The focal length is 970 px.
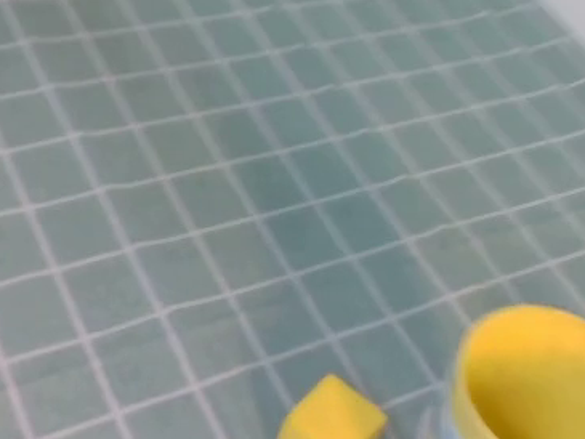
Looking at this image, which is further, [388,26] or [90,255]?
[388,26]

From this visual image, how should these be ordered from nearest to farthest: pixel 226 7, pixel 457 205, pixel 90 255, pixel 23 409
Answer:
pixel 23 409 < pixel 90 255 < pixel 457 205 < pixel 226 7

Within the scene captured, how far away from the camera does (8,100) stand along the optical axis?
602 mm

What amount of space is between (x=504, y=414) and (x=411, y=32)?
39.1 centimetres

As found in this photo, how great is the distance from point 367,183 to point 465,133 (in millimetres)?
93

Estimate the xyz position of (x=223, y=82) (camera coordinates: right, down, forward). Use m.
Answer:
(-0.046, -0.092, 0.646)

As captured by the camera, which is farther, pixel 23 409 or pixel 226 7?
pixel 226 7

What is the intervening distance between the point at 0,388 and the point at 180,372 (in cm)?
8.3

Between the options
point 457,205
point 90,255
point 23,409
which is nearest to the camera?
point 23,409

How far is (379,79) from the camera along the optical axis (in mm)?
677

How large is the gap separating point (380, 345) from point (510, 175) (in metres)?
0.177

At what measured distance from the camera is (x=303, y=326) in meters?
0.520

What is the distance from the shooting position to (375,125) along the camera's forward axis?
0.642 m

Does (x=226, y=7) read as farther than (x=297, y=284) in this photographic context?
Yes

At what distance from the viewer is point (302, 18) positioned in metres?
0.707

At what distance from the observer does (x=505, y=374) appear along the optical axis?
38.7cm

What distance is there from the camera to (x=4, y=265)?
0.517 meters

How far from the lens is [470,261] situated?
1.882 feet

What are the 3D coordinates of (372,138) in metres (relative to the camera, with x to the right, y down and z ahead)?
(0.053, -0.053, 0.634)

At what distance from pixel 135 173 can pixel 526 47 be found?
33.1 centimetres

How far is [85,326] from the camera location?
0.500 m

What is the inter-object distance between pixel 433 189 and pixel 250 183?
11.7 cm

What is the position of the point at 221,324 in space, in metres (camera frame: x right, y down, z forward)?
(-0.037, 0.055, 0.512)
